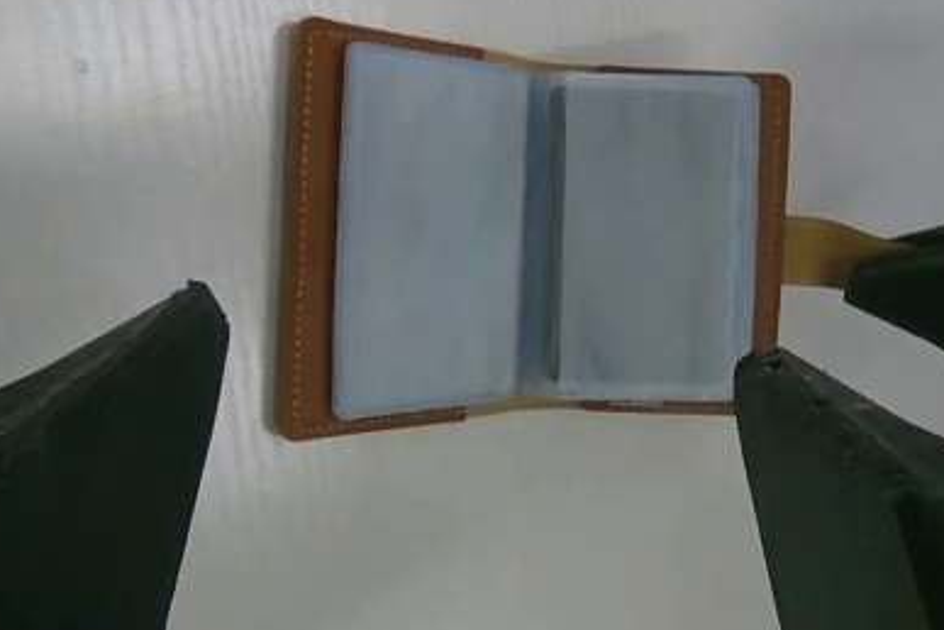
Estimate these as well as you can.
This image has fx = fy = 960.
Does the wallet surpass 22 centimetres in width? no
Estimate depth: the wallet. Reply in plain English. Its depth is about 26.9 centimetres.
